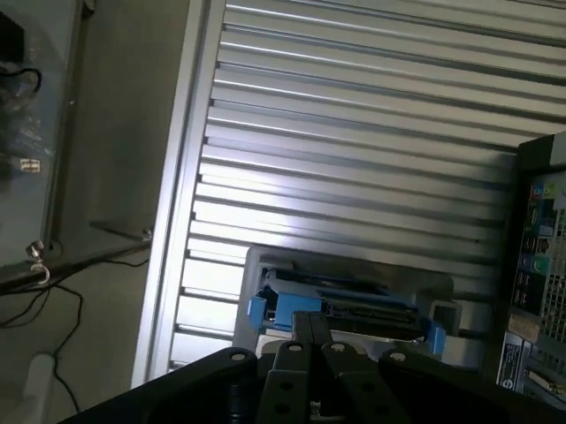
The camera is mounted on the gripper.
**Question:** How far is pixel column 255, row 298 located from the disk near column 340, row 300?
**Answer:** Somewhere around 0.05 m.

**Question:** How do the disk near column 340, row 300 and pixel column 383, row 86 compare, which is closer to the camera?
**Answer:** The disk near column 340, row 300 is nearer the lens.

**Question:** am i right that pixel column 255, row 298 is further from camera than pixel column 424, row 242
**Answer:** Nope

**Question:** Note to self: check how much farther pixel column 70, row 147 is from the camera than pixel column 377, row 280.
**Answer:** 0.82 m more distance.

